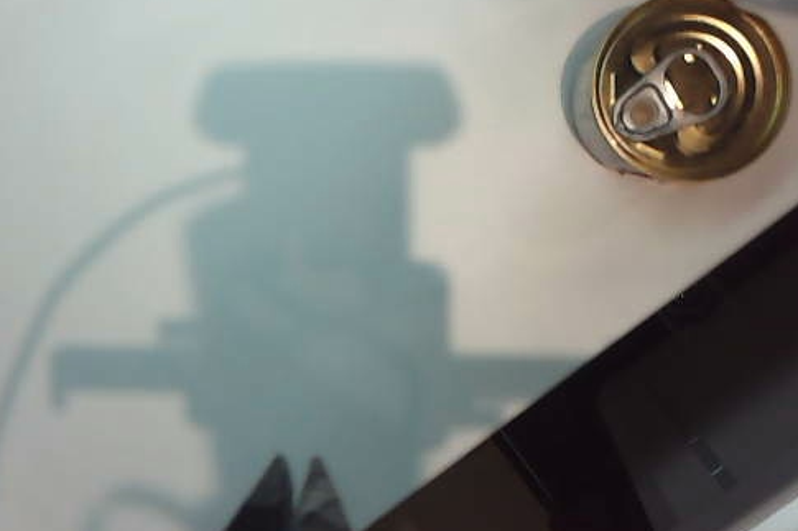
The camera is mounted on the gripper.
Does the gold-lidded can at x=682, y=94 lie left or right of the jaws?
Right.

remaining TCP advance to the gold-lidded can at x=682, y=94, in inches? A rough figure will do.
5in.

